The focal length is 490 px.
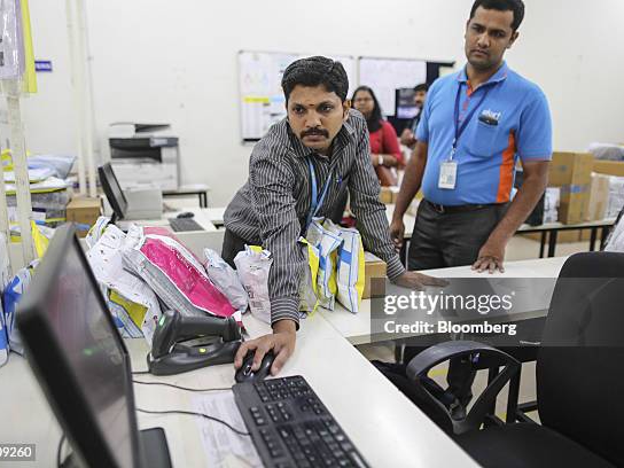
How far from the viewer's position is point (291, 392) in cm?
100

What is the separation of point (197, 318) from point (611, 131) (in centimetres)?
651

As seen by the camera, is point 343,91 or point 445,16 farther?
point 445,16

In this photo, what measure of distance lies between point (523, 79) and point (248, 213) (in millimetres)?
1279

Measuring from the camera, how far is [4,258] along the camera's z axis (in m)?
1.25

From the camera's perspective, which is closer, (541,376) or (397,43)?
(541,376)

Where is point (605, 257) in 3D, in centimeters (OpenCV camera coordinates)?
(70, 6, 118)

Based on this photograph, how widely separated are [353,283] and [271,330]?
317 mm

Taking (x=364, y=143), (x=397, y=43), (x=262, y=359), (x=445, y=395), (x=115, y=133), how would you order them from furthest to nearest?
(x=397, y=43) → (x=115, y=133) → (x=364, y=143) → (x=445, y=395) → (x=262, y=359)

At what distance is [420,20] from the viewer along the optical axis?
16.4 ft

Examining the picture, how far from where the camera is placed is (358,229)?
1.80 m

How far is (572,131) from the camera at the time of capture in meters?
5.90

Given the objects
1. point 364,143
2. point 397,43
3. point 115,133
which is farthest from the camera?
point 397,43

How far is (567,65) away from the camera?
223 inches

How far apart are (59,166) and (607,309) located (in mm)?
2777

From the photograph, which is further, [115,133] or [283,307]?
[115,133]

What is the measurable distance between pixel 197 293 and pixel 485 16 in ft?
4.95

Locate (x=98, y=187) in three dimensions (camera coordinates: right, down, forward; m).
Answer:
(-1.52, -0.33, 3.46)

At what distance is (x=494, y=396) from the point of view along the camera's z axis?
4.31 feet

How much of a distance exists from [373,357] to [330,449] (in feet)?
5.88

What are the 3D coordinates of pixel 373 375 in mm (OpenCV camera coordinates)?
(140, 323, 1119)

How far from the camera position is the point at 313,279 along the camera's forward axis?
1.49m

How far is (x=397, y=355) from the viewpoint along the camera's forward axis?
255cm
